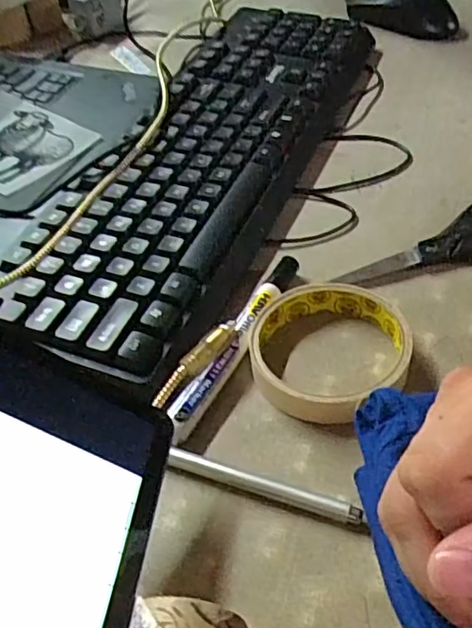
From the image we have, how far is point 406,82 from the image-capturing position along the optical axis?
0.54 meters

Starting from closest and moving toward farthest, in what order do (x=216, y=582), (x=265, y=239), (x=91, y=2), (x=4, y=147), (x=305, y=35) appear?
(x=216, y=582), (x=265, y=239), (x=4, y=147), (x=305, y=35), (x=91, y=2)

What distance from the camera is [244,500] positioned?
0.879ft

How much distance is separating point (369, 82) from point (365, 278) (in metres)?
0.26

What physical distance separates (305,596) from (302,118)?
14.07 inches

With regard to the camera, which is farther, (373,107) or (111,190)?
(373,107)

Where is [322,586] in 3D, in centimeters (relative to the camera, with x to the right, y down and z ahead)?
(3.6, 11.3, 23.6)

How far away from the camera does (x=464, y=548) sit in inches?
5.85

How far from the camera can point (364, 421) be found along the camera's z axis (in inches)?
10.42

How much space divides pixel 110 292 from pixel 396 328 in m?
0.16

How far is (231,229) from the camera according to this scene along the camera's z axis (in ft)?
1.26

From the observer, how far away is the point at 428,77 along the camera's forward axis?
0.54 metres

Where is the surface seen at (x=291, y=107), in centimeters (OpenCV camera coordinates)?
(4.4, -16.0, 46.9)

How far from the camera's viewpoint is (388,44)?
587 millimetres

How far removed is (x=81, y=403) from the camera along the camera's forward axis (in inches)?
9.33

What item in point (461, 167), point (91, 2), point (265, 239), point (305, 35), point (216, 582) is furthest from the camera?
point (91, 2)

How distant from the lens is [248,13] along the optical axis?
0.59 metres

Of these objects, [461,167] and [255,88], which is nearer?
[461,167]

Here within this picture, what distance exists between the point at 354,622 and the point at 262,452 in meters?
0.09

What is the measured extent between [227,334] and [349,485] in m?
0.10

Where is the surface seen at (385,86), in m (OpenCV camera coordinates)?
(0.135, -0.204, 0.539)

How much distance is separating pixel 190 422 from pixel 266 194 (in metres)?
0.19

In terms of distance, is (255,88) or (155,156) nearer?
(155,156)
